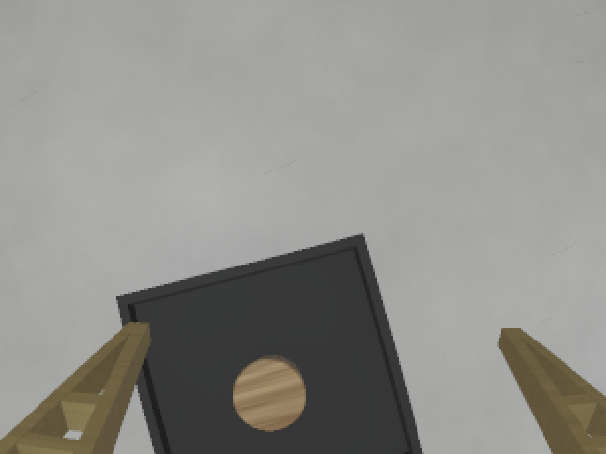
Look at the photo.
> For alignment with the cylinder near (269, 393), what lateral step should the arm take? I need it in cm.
I'd say 1.5 cm to the left.
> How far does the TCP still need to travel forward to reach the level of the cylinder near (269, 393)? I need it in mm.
Estimated 78 mm.
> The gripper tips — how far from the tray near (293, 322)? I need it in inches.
Close to 6.0 in.
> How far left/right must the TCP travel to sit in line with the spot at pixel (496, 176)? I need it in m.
Estimate: 0.100 m to the right.
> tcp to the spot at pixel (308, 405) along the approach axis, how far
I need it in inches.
That'd be 4.3 in.
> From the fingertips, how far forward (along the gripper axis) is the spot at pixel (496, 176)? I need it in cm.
Around 17.3 cm to go.
